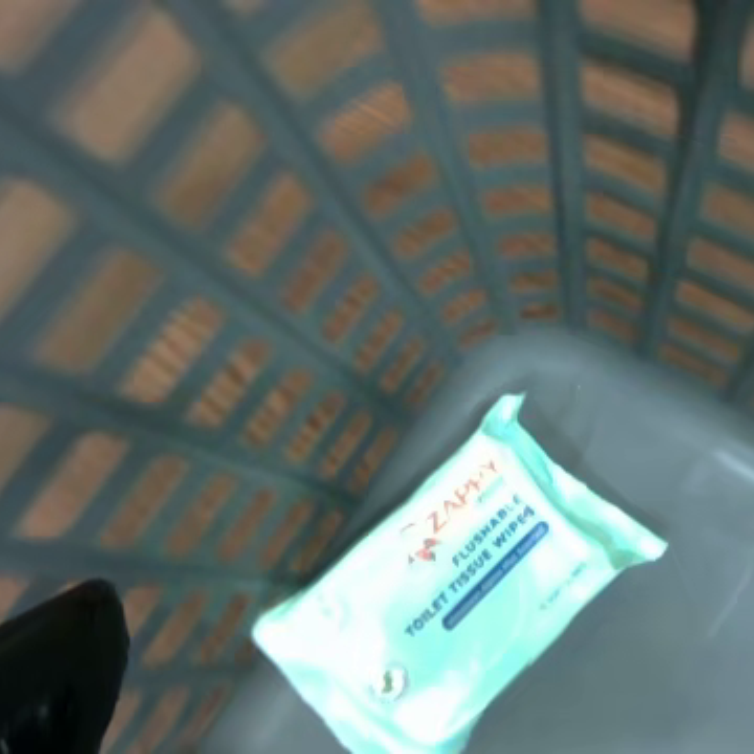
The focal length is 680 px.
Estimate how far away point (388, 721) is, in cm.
25.0
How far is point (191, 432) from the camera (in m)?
0.175
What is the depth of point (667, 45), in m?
0.128
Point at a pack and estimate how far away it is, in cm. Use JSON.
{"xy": [442, 604], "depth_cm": 24.4}
